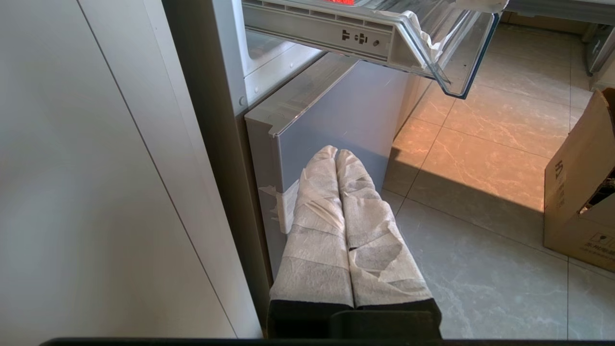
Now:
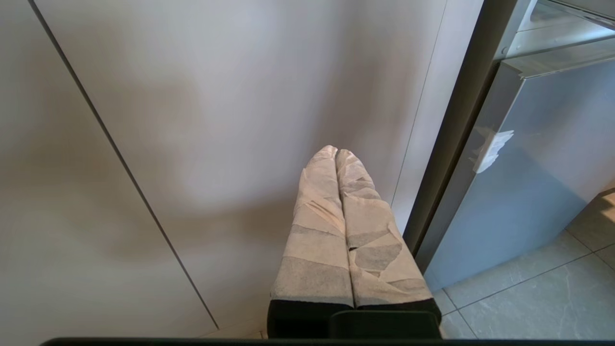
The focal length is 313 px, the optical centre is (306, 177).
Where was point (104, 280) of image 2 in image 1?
out of view
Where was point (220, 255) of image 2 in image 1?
out of view
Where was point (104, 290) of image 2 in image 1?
out of view
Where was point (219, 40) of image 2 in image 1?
out of view
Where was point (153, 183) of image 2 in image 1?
out of view
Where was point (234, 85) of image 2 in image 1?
out of view
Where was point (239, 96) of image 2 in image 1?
out of view
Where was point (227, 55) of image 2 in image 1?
out of view
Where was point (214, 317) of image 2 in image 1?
out of view
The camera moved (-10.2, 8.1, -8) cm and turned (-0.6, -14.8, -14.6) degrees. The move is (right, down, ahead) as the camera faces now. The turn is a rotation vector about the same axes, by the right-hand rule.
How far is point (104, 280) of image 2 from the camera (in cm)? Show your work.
Same point in image 1: out of view, so can't triangulate
Depth ≈ 51.0 cm
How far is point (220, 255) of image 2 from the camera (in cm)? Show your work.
Same point in image 1: out of view, so can't triangulate
Depth ≈ 58.5 cm
